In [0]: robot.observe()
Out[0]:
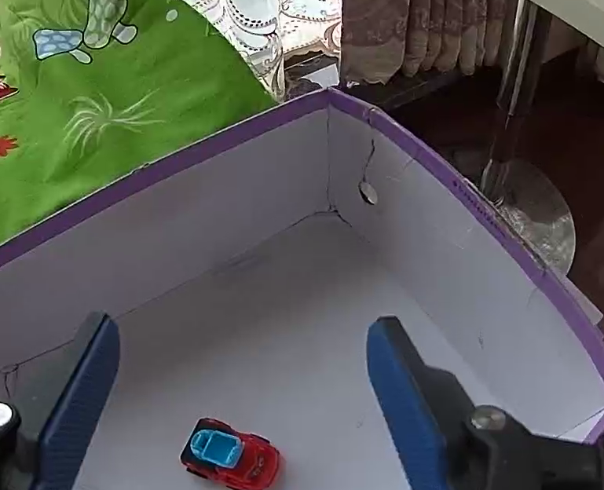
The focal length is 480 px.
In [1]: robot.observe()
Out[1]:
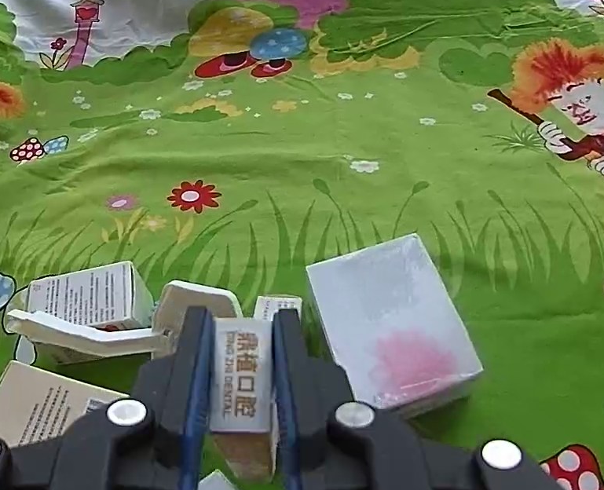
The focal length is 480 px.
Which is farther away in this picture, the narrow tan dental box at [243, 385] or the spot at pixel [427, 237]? The spot at pixel [427, 237].
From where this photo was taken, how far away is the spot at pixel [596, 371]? ~23.1 cm.
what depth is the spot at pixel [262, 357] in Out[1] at ~10.3 cm.
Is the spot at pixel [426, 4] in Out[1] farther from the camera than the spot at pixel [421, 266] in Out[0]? Yes.
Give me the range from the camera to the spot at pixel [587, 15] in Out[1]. ~39.0 cm.
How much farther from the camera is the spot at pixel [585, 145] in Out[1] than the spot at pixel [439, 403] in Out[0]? 25.5 cm.
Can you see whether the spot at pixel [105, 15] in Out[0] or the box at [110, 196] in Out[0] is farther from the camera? The spot at pixel [105, 15] in Out[0].
